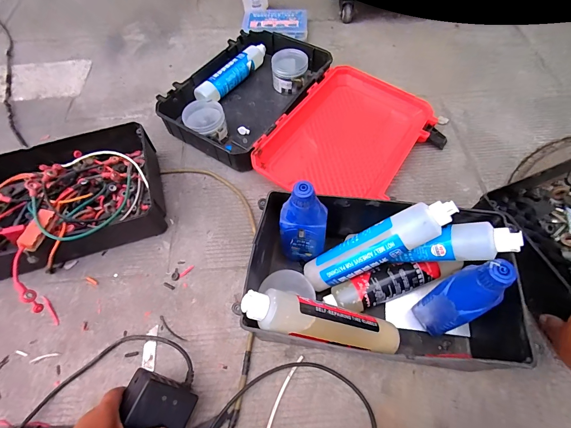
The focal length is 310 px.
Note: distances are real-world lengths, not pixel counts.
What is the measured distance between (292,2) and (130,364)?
1.042 m

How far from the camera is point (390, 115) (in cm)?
70.1

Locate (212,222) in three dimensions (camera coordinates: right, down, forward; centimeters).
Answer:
(-13.7, 1.6, 57.7)

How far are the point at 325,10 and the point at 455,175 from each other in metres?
0.624

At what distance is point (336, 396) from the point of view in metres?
0.435

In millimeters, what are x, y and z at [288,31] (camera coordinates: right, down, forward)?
(9, -496, 839)

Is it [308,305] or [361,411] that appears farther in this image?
[361,411]

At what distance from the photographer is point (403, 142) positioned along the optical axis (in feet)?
2.165

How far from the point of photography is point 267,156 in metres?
0.610

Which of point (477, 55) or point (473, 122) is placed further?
point (477, 55)

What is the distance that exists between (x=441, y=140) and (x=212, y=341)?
58.9 cm

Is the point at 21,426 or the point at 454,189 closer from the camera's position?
the point at 21,426

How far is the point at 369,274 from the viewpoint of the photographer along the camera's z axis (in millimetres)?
466

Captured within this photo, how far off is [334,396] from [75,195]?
21.50 inches

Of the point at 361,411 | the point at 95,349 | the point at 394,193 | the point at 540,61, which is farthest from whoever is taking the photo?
the point at 540,61

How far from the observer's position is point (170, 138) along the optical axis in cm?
68.3

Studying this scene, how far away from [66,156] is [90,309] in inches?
11.69

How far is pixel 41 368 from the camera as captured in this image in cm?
46.0

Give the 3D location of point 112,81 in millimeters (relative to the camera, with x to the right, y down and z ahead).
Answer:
(-442, -337, 786)

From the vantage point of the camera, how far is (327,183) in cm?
59.7

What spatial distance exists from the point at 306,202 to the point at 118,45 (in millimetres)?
850

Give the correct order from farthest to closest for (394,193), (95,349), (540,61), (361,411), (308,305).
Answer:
(540,61)
(394,193)
(95,349)
(361,411)
(308,305)

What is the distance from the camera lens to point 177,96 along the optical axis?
0.679 metres
